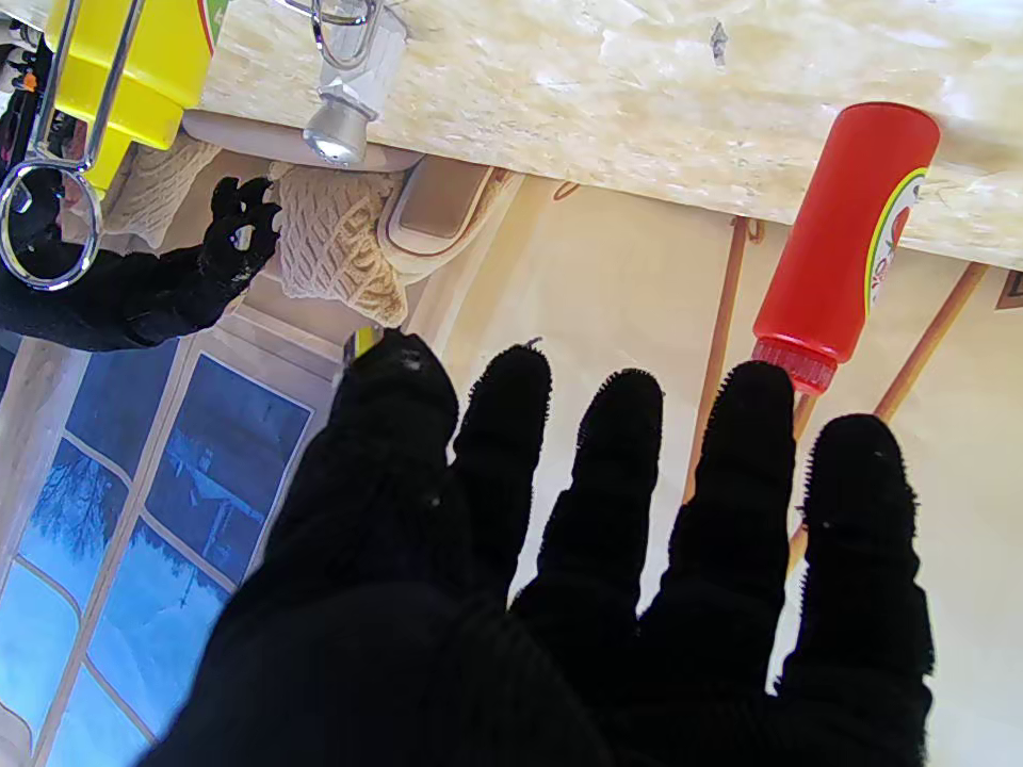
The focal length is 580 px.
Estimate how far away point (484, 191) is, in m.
0.613
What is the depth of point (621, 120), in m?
0.372
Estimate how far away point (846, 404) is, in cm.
44.5
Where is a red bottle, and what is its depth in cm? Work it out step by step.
Location: (845, 235)
Opposite edges: (793, 226), (889, 264)
Size in the image = √((889 - 793)² + (264 - 226)²) = 103 px
True size ≈ 4.6 cm
Distance = focal length · true size / size in the image = 580 · 4.6 / 103 = 25.9 cm
